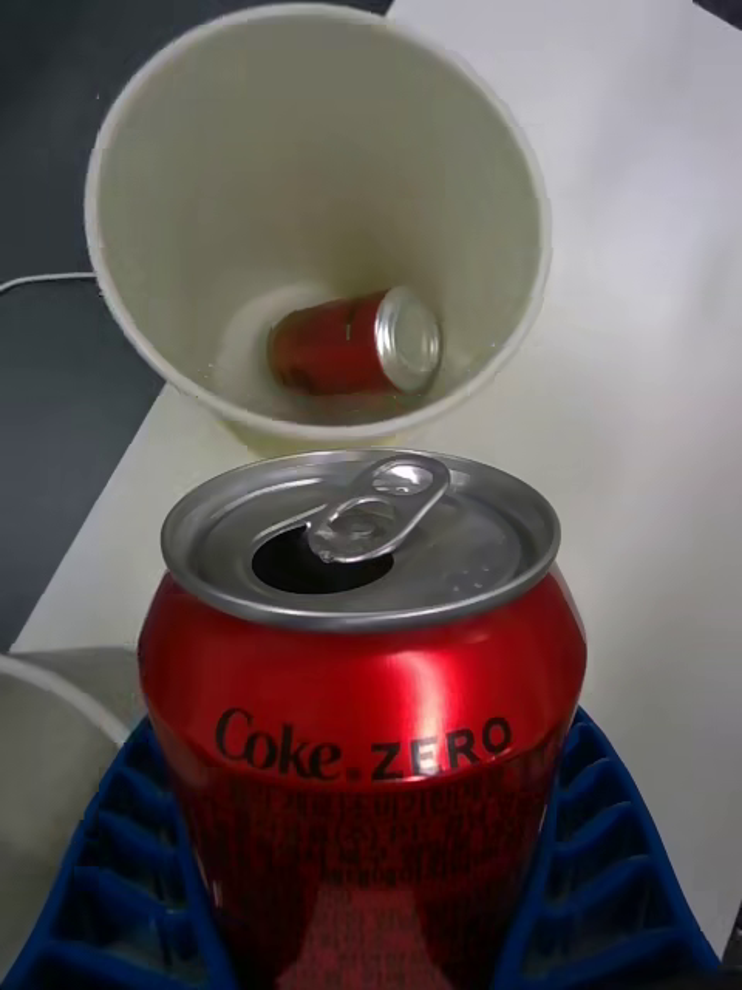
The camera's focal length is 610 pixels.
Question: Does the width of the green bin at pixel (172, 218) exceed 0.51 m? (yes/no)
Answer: no

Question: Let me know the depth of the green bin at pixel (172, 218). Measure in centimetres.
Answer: 34.0 cm

